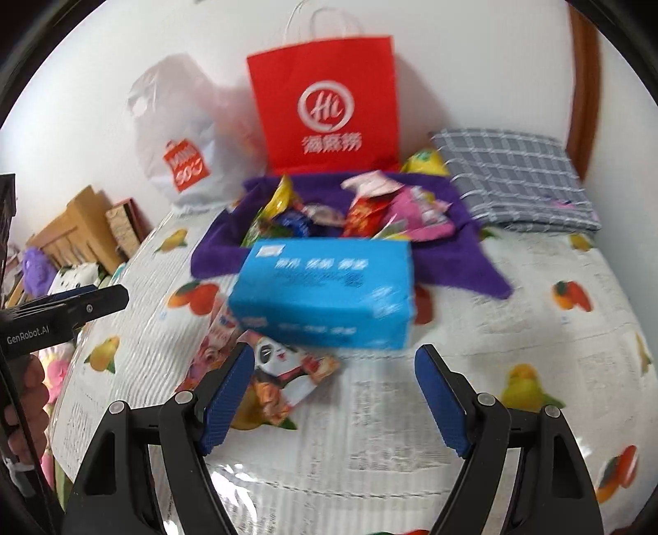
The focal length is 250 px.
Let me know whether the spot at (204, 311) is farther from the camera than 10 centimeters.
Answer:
yes
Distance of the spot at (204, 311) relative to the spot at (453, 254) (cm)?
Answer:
28.4
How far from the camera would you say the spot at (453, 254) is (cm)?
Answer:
23.8
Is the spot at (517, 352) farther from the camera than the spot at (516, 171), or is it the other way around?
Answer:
spot at (516, 171)
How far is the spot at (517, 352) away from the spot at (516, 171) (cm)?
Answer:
35.1
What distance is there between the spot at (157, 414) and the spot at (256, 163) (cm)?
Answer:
45.3
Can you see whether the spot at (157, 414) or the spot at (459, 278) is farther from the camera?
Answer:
spot at (459, 278)
